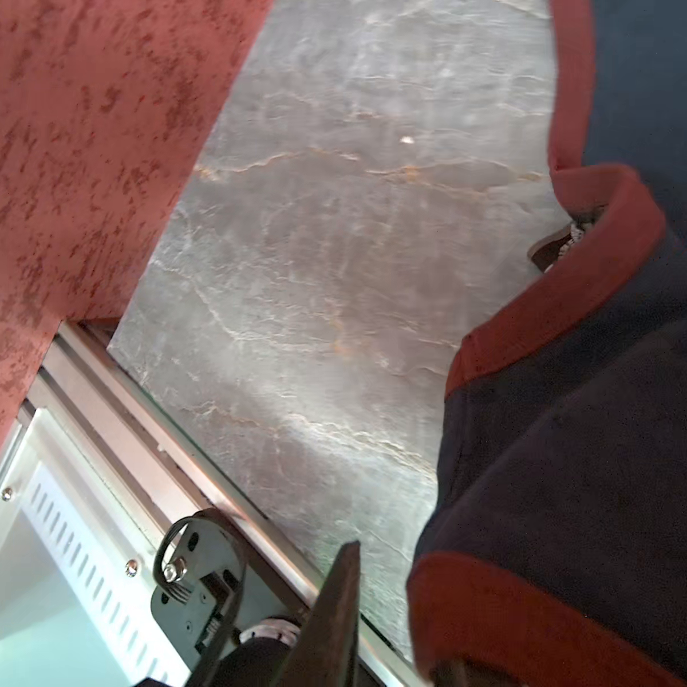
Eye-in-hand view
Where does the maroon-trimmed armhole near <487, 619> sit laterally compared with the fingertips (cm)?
Something like 1.7 centimeters right.

